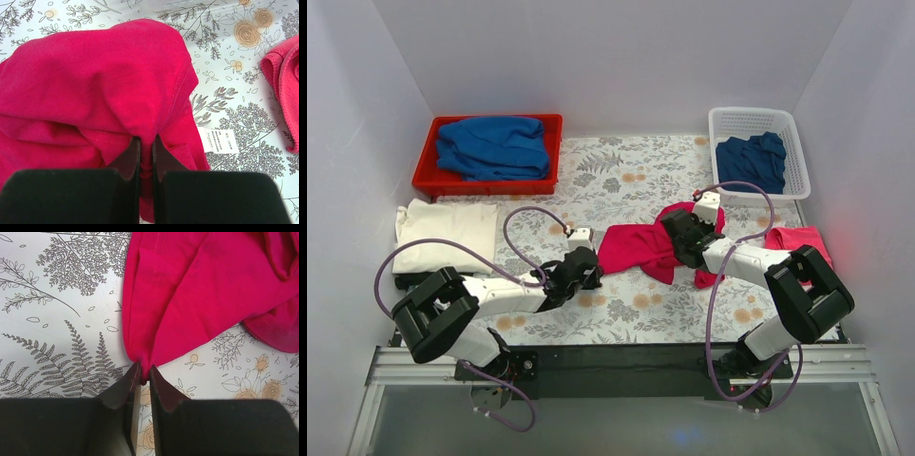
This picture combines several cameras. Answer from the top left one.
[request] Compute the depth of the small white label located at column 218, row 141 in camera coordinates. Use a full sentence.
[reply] From the lens, the small white label located at column 218, row 141 is about 0.21 m away.
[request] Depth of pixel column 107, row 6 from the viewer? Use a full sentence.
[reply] The distance between the lens and pixel column 107, row 6 is 0.22 m.
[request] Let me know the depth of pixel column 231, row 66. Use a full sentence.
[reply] The camera is separated from pixel column 231, row 66 by 0.24 m.
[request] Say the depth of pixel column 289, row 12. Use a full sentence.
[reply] The camera sees pixel column 289, row 12 at a depth of 0.27 m.
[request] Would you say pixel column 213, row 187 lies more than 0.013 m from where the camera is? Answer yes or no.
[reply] yes
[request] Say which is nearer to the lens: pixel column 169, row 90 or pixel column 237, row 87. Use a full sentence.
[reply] Looking at pixel column 169, row 90 and pixel column 237, row 87, what sits nearer the lens is pixel column 169, row 90.
